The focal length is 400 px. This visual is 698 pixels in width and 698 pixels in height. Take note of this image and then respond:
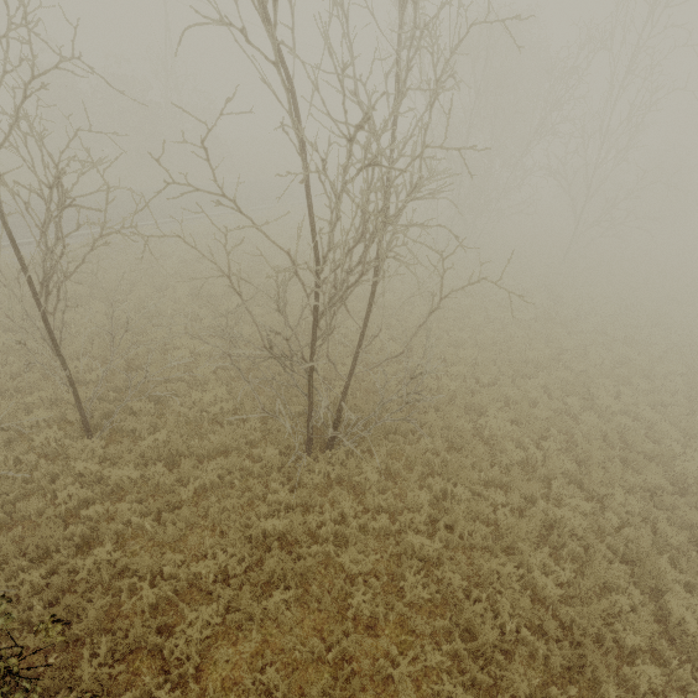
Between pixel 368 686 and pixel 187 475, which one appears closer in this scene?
pixel 368 686

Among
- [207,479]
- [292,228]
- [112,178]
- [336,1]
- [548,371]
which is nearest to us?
[336,1]

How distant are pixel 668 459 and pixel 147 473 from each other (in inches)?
494

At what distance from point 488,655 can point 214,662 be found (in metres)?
4.21

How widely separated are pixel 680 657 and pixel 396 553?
5.05 m

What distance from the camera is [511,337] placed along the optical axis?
49.6 ft

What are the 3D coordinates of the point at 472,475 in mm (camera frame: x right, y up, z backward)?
(2881, -2973, -9025)

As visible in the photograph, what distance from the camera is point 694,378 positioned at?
1314 centimetres

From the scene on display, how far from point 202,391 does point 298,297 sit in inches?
259

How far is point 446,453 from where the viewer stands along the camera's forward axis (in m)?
9.63

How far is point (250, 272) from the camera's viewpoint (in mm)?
17591

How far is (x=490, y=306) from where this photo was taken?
17.5 m

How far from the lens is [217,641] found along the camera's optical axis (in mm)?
6050

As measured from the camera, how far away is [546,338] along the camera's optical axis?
15.6m

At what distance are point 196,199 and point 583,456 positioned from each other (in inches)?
1031

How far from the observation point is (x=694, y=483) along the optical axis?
936cm

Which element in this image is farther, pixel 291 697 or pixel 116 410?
pixel 116 410

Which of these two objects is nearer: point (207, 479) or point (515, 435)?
point (207, 479)

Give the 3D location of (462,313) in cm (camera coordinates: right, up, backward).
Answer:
(471, 142, -1631)

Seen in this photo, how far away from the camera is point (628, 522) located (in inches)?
342

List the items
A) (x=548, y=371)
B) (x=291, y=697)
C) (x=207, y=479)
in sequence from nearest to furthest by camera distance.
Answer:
1. (x=291, y=697)
2. (x=207, y=479)
3. (x=548, y=371)
